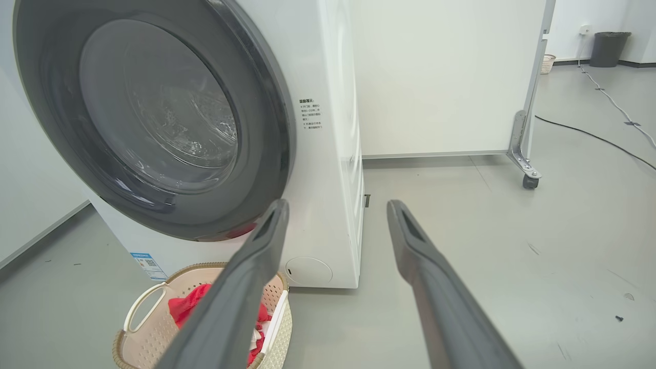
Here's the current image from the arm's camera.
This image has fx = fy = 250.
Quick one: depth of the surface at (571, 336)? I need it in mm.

442 mm

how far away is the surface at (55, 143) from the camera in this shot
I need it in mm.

423 mm

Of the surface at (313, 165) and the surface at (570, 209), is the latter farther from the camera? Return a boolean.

True

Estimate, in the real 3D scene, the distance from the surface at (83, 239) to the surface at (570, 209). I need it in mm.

1686 mm

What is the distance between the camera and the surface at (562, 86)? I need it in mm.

1725 mm

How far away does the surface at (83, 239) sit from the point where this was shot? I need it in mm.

935 mm

